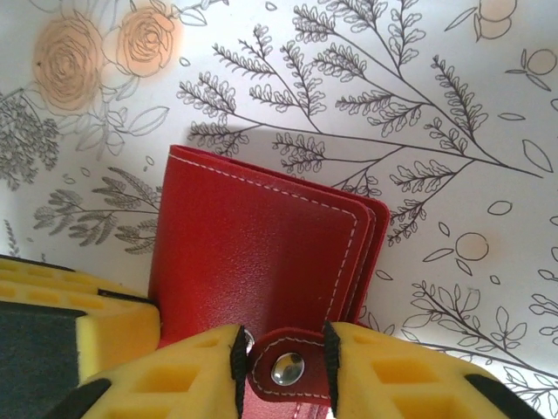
Prompt: What's the depth to point (202, 114)? Answer in cm.
Response: ~13 cm

Prompt: Tell me whether point (79, 242) is closer to the camera than point (495, 308). Return a boolean.
Response: false

Prompt: Camera-wise, point (278, 64) or point (41, 209), which is closer?
Response: point (278, 64)

Prompt: When you look at this picture and think about how far things are from the camera, which would you say is nearer, point (284, 138) or point (349, 340)?
Response: point (349, 340)

Prompt: How far is it from point (79, 242) over to point (349, 340)? Answer in cm.
Response: ~13 cm

Prompt: Tell me how far it is between point (41, 209) and point (202, 114). Answer in cm.
Response: ~10 cm

